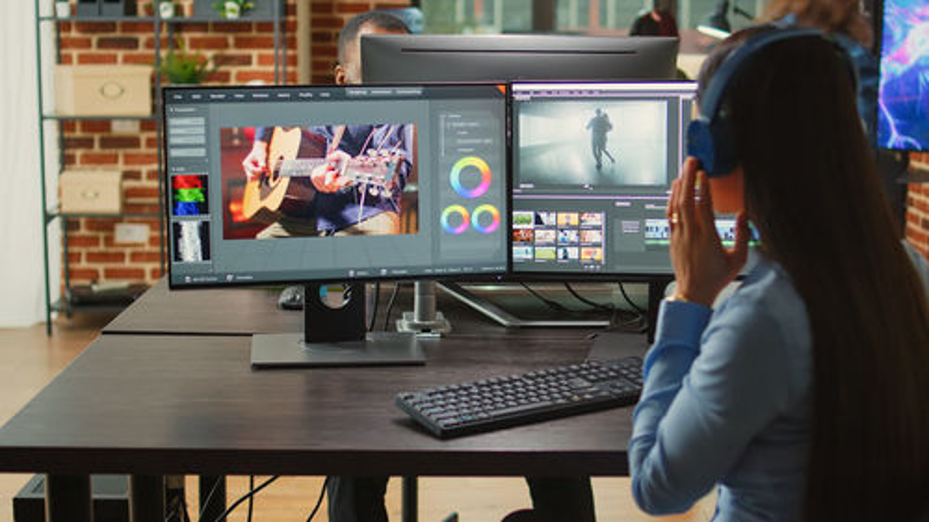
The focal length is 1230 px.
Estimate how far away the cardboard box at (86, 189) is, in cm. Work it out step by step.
Edge pixels: (58, 191), (122, 191)
Actual size: about 26.1 cm
Size in the image = 122 - 58 = 64 px
Depth = focal length * actual size / size in the image = 1230 * 26.1 / 64 = 501.6 cm
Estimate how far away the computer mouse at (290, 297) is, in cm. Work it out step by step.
Edge pixels: (277, 299), (303, 299)
Actual size: about 4.9 cm
Size in the image = 303 - 277 = 26 px
Depth = focal length * actual size / size in the image = 1230 * 4.9 / 26 = 231.8 cm
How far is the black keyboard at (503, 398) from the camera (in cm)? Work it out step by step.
Edge pixels: (409, 418), (642, 380)
Actual size: about 33.1 cm
Size in the image = sqrt((642 - 409)^2 + (418 - 380)^2) = 236 px
Depth = focal length * actual size / size in the image = 1230 * 33.1 / 236 = 172.5 cm
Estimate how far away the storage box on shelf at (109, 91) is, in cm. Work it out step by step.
Edge pixels: (54, 92), (152, 92)
Actual size: about 38.8 cm
Size in the image = 152 - 54 = 98 px
Depth = focal length * actual size / size in the image = 1230 * 38.8 / 98 = 487.0 cm
